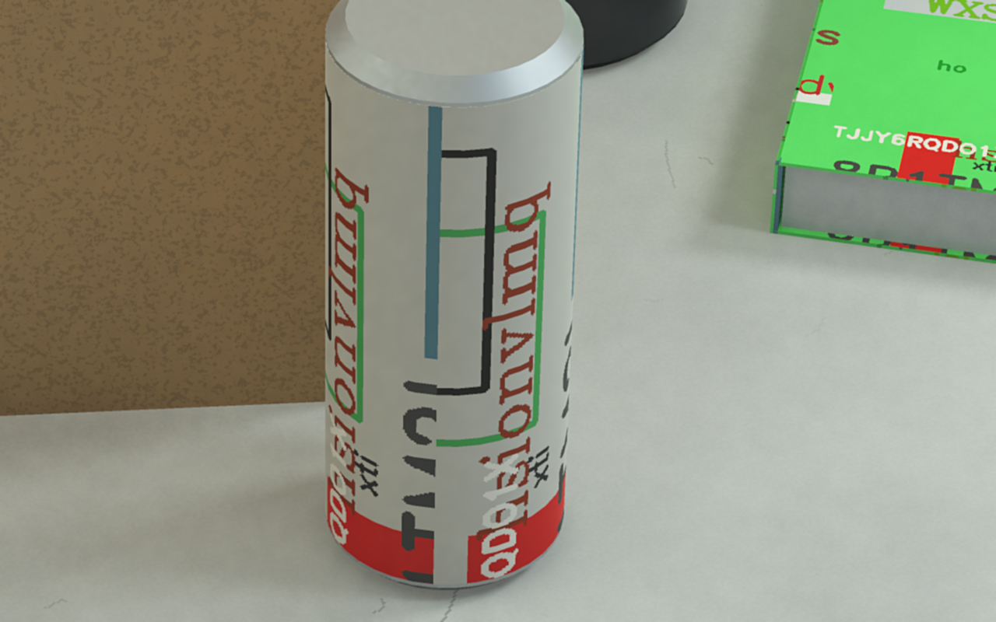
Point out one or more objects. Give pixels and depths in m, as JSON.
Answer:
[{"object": "can", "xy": [449, 282], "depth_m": 0.863}]

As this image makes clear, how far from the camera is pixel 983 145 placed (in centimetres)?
102.6

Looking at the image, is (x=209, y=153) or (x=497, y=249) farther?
(x=209, y=153)

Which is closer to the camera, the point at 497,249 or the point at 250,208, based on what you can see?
the point at 497,249

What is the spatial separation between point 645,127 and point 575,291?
0.244ft

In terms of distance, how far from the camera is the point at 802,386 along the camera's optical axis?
3.215 ft

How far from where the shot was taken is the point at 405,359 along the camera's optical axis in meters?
0.876

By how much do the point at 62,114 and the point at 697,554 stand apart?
171 mm

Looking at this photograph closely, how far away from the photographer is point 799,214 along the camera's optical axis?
1028mm

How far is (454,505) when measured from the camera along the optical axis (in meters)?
0.897

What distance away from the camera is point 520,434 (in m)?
0.892

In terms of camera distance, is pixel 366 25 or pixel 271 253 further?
pixel 271 253

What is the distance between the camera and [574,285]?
1010mm

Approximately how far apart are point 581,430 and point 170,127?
4.78 inches

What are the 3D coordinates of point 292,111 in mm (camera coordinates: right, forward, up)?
(-45, 922, 44)

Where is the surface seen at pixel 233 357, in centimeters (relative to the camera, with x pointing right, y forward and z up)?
(-6.1, 96.0, -1.1)

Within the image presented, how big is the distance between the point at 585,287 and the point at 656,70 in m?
0.100

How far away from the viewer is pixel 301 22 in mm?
909
